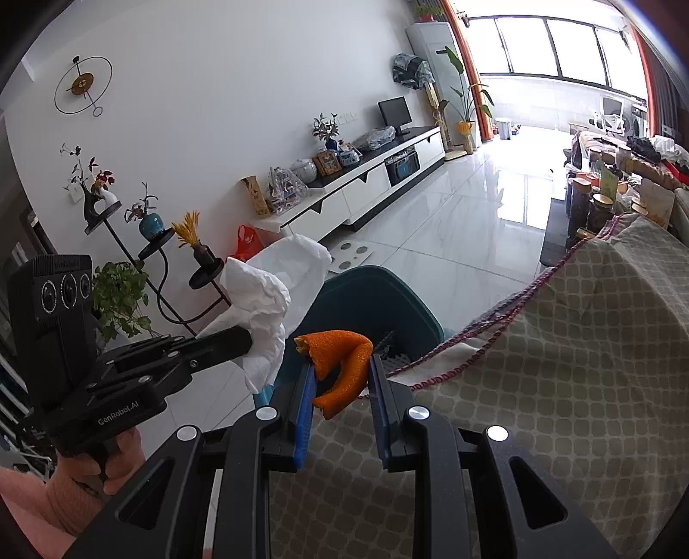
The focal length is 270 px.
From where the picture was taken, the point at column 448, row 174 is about 210 cm away.
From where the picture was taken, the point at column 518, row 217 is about 137 cm away.
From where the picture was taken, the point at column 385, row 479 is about 11 cm away.
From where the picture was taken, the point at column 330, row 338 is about 12 cm away.
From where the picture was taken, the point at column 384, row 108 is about 192 cm away.
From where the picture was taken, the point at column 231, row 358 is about 15 cm away.
